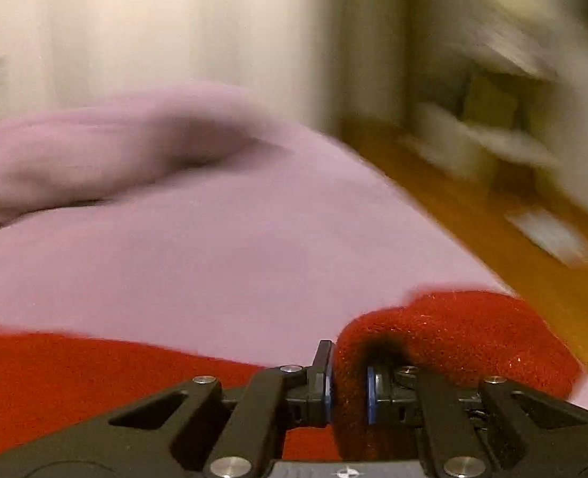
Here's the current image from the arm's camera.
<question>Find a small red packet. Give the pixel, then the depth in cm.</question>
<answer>Small red packet not found</answer>
<question>Do you have the wooden floor in sight? Return a boolean.</question>
<answer>True</answer>
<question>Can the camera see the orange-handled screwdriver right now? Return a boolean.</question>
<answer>False</answer>
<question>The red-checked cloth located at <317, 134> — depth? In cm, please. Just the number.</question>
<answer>No red-checked cloth in view</answer>
